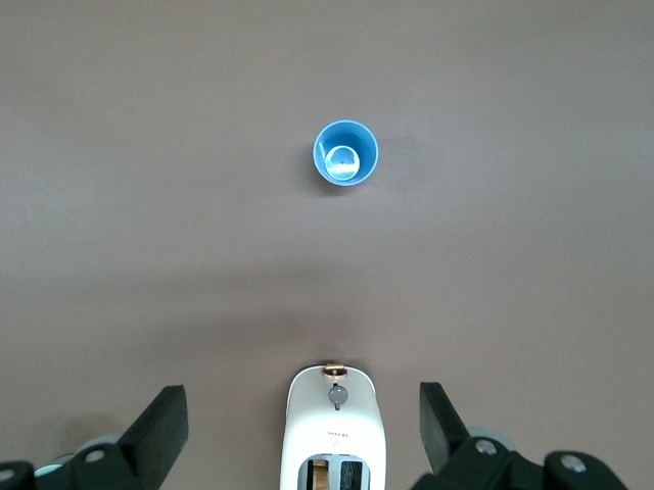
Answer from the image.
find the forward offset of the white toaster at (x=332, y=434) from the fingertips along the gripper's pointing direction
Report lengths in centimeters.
Around 29.6 centimeters forward.
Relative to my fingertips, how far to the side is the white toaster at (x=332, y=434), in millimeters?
Should be 17 millimeters right.
